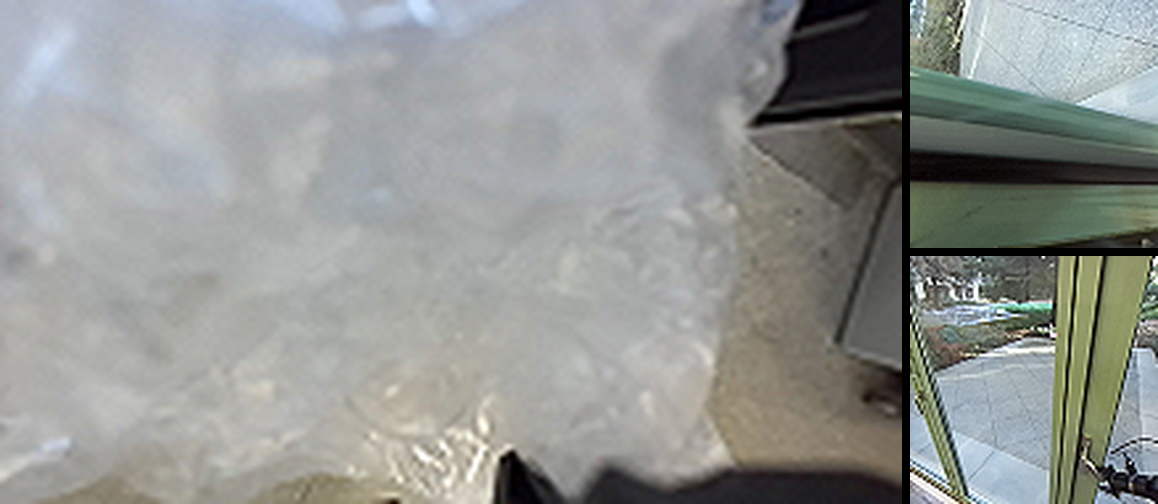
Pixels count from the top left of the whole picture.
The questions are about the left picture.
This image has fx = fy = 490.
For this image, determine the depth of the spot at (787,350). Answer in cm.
106.1 centimetres

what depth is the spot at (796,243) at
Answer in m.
1.033 metres

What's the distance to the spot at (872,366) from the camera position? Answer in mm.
1175 millimetres

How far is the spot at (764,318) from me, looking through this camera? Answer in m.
1.026 metres

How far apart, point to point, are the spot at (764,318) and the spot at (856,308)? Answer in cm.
27.8 centimetres

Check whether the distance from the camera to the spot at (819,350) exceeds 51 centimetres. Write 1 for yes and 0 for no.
1

